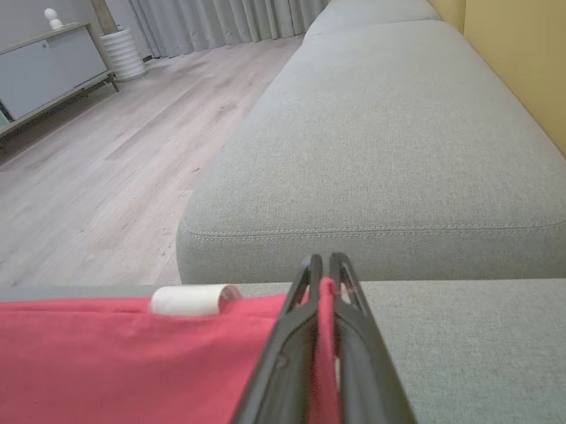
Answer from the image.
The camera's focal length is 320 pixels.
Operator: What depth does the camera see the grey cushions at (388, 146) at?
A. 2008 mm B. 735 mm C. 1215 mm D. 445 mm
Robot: D. 445 mm
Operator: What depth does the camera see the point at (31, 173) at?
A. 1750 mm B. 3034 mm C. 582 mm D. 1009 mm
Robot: A. 1750 mm
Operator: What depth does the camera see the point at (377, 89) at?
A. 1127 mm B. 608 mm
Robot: B. 608 mm
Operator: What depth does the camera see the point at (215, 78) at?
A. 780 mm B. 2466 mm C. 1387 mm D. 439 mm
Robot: B. 2466 mm
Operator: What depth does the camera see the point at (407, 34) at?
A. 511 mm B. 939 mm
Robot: B. 939 mm
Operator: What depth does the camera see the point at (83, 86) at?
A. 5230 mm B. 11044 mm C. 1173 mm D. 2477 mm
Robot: D. 2477 mm
